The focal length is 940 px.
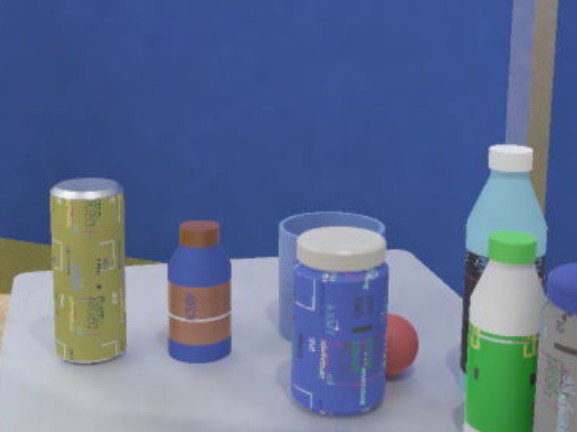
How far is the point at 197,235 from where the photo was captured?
28.06 inches

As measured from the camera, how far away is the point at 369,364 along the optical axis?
63.8cm

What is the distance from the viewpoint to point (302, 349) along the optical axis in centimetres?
64.2

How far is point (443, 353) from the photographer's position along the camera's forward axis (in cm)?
74.8

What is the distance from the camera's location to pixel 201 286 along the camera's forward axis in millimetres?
714

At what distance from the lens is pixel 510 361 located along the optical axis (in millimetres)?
574

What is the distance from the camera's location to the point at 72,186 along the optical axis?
708mm

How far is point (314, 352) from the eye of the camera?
2.083 feet

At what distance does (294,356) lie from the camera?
2.142 feet
